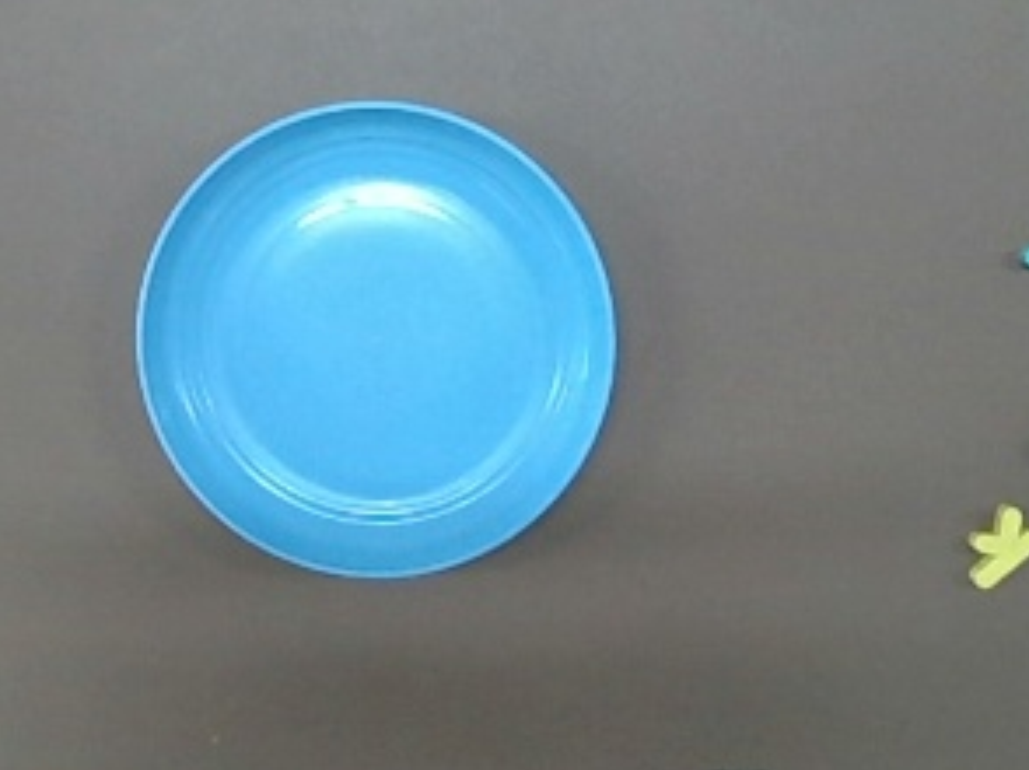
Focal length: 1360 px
Input: Tell me how wide the blue plate located at (372, 313) is. [meters] Reply in plain English.
Output: 0.196 m or so.
